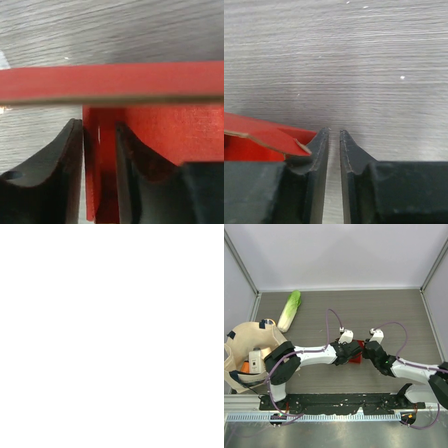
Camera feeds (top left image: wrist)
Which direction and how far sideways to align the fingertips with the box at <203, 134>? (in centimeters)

right 6

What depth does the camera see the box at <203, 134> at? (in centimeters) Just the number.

16

